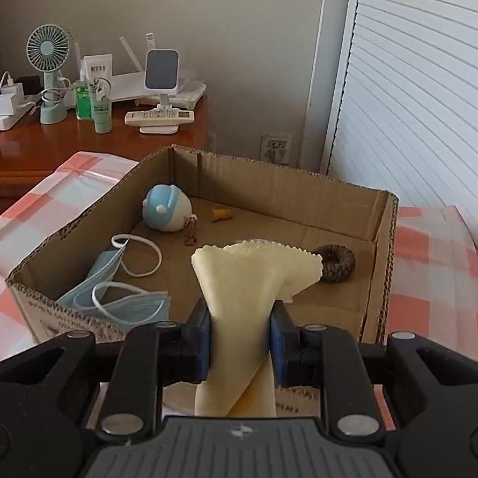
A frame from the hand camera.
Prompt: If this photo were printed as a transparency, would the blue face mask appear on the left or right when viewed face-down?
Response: right

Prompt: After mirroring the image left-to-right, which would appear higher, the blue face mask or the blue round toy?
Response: the blue round toy

